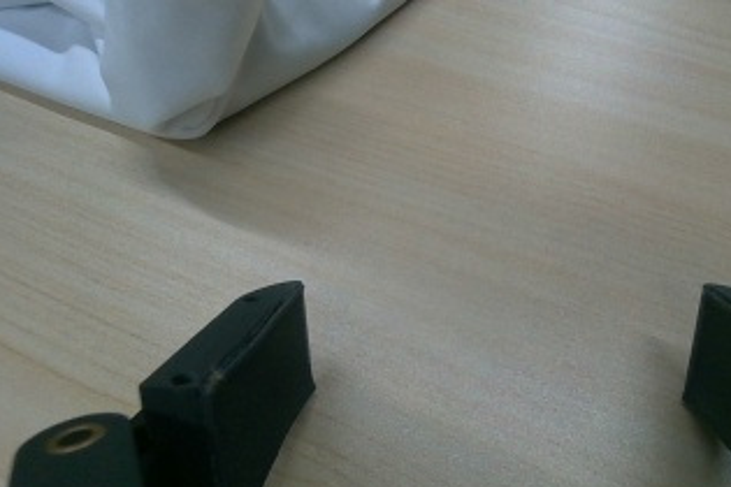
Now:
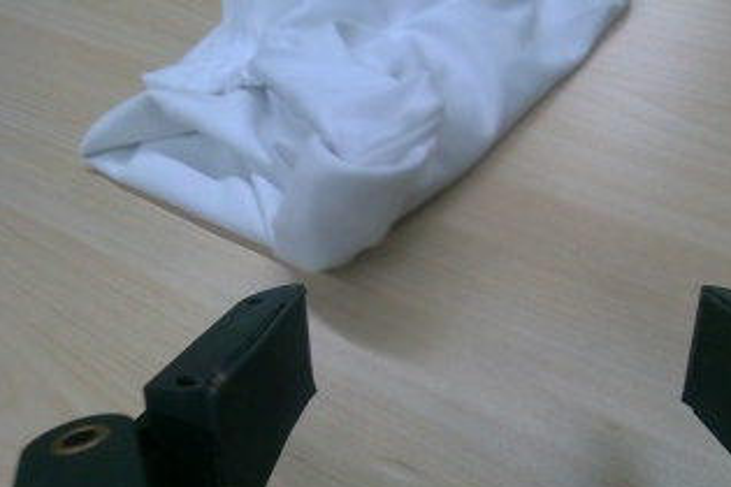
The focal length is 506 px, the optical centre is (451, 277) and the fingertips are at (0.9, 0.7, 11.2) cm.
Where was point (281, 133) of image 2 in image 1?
out of view
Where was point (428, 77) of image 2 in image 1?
out of view
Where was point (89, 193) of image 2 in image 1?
out of view
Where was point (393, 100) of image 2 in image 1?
out of view
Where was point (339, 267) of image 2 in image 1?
[194, 139]
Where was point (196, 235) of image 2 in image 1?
[34, 114]
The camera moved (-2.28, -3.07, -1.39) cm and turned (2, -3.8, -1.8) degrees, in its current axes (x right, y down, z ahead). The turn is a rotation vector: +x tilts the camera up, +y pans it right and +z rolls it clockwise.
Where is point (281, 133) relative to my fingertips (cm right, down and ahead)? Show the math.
Match in image 1: out of view, so can't triangulate
Depth ≈ 15.8 cm
Right of the camera = (x − centre x) × depth / focal length = (281 − 451) × 15.8 / 506 = -5.3 cm
Down from the camera = (y − centre y) × depth / focal length = (133 − 277) × 15.8 / 506 = -4.5 cm
From the fingertips = (right, down, depth) − fingertips = (-5.3, -4.5, 15.8) − (0.9, 0.7, 11.2) = (-6.2, -5.2, 4.6) cm
Between the fingers? no
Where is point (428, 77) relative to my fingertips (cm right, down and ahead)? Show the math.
Match in image 1: out of view, so can't triangulate
Depth ≈ 14.2 cm
Right of the camera = (x − centre x) × depth / focal length = (428 − 451) × 14.2 / 506 = -0.6 cm
Down from the camera = (y − centre y) × depth / focal length = (77 − 277) × 14.2 / 506 = -5.6 cm
From the fingertips = (right, down, depth) − fingertips = (-0.6, -5.6, 14.2) − (0.9, 0.7, 11.2) = (-1.5, -6.3, 3.0) cm
Between the fingers? no
